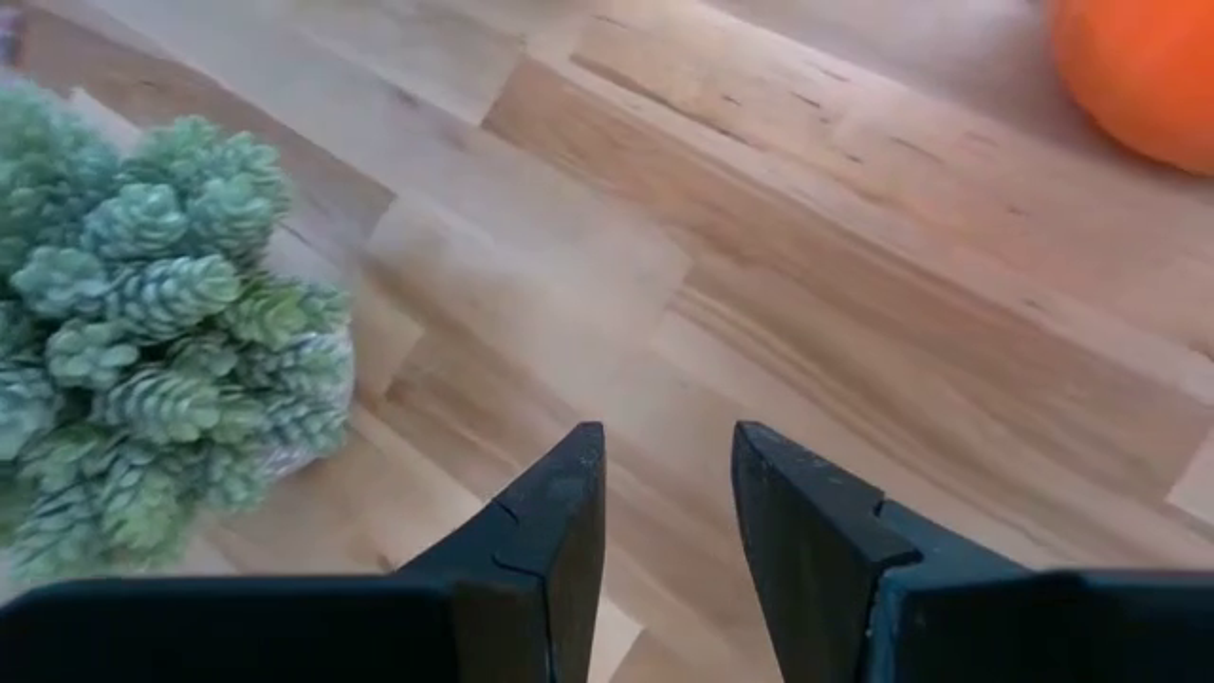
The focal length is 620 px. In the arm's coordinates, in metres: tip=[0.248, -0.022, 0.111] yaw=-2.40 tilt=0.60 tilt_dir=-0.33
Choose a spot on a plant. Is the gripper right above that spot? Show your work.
Plant: pixel (175, 359)
Going straight down, the gripper lands at: (752, 444)
Offset right in the picture ~ -0.151 m
Offset up in the picture ~ 0.023 m
Picture right, in the arm's axes = (cos(yaw), sin(yaw)) = (cos(-2.40), sin(-2.40)) = (-0.737, -0.675)
Picture up, in the arm's axes = (-sin(yaw), cos(yaw)) = (0.675, -0.737)
Move = offset right * picture right + offset up * picture up = -0.151 * (-0.737, -0.675) + 0.023 * (0.675, -0.737) = (0.127, 0.085) m
New position = tip + move = (0.248, -0.022) + (0.127, 0.085) = (0.375, 0.063) m
Length of the move = sqrt(0.127**2 + 0.085**2) = 0.153 m
Lined up (within 0.02 m)? 0.153 >= 0.02, so no
